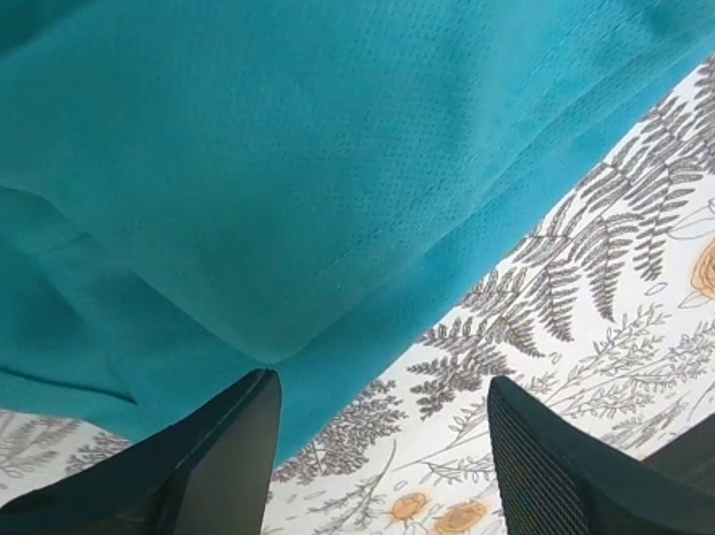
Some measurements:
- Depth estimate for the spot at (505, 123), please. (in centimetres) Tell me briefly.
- 13.8 cm from the camera.
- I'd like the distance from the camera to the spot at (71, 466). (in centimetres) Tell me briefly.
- 20.3 cm from the camera.
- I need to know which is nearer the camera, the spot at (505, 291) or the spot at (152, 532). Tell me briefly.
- Closer: the spot at (152, 532)
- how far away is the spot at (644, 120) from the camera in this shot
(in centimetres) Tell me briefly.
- Approximately 18.5 cm.
